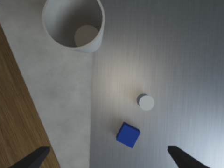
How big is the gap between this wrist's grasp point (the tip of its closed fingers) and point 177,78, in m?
0.24

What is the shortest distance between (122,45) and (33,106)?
3.756ft

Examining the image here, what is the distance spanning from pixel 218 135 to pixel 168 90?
0.452ft

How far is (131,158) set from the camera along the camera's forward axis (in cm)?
33.2

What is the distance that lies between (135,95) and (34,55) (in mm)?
218

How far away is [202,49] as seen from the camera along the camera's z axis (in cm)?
32.1

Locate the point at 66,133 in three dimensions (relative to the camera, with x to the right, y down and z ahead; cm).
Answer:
(-9.3, 10.1, 33.3)

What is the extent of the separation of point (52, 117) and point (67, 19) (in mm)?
193

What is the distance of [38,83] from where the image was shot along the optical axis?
329mm

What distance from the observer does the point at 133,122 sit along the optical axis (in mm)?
329

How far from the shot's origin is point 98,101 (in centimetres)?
32.8

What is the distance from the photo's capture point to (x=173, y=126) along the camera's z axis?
328 millimetres

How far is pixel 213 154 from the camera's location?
32.9 cm

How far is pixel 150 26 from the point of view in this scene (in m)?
0.32

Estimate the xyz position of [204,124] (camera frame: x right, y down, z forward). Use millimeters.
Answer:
(188, 83, 327)

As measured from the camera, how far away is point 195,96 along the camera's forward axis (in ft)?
1.07

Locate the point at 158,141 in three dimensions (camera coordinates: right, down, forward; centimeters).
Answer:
(9.6, 11.8, 33.0)

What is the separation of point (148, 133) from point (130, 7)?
256mm

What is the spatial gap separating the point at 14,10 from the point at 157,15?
0.29m
